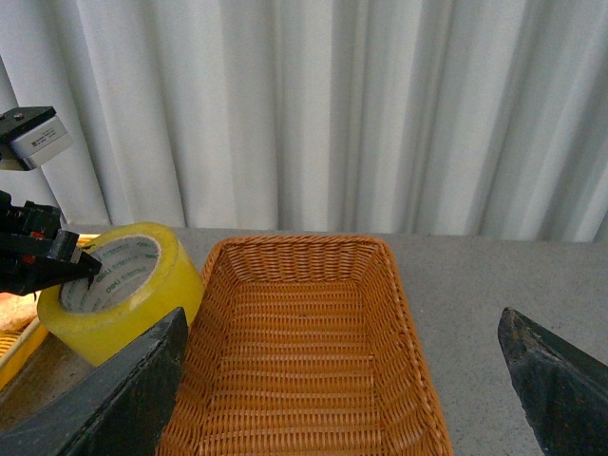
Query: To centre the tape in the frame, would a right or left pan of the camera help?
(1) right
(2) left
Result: 2
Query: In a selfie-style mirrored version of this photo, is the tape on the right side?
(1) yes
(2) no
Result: 1
